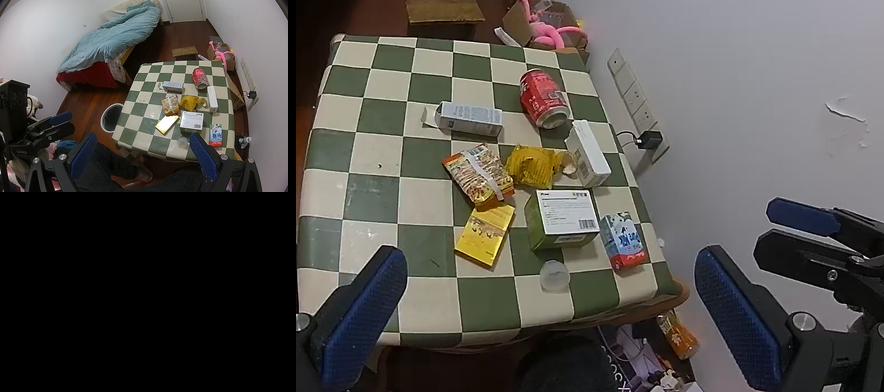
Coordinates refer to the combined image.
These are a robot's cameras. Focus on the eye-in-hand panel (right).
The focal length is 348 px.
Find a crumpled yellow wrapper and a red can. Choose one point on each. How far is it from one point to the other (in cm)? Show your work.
Crumpled yellow wrapper: at (533, 165), depth: about 53.0 cm
Red can: at (542, 97), depth: about 61.3 cm
Difference in the image plane: about 11.6 cm
Depth difference = 61.3 - 53.0 = 8.3 cm
Distance = sqrt(difference in the image plane^2 + depth difference^2) = sqrt(11.6^2 + 8.3^2) = 14.3 cm
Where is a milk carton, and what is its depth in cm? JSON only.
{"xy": [622, 240], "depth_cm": 52.0}
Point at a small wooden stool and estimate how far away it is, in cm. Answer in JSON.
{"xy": [443, 12], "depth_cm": 113.1}
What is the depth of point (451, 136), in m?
0.561
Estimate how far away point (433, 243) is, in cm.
44.3
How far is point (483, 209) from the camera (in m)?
0.487
